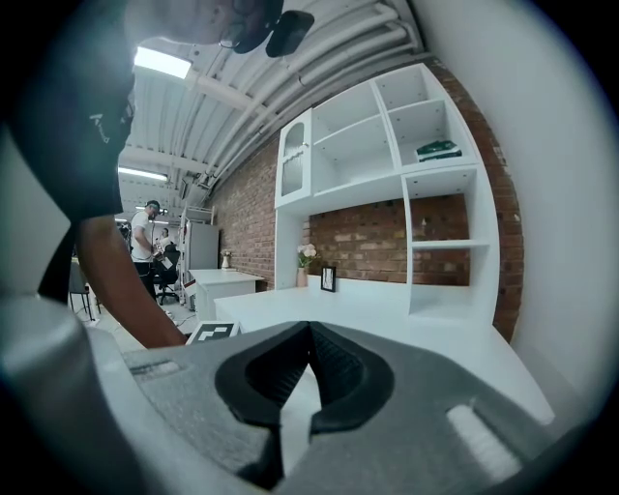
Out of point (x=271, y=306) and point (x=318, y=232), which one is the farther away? point (x=318, y=232)
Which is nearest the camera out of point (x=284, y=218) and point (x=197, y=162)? point (x=284, y=218)
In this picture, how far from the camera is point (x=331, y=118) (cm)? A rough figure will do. 85 centimeters
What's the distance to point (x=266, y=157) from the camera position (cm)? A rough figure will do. 177 centimeters
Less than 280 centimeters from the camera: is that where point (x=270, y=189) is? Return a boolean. true
